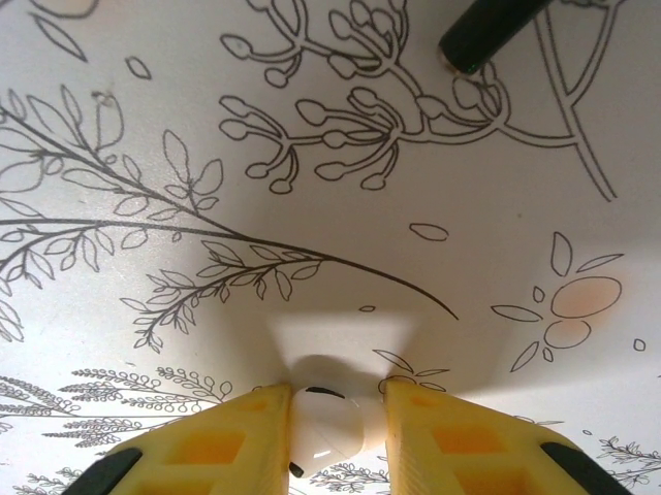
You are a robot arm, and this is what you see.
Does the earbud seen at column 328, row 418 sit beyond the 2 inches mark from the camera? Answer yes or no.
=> Yes
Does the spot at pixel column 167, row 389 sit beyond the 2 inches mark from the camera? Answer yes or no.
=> Yes
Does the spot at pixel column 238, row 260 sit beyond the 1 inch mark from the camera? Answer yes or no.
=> Yes
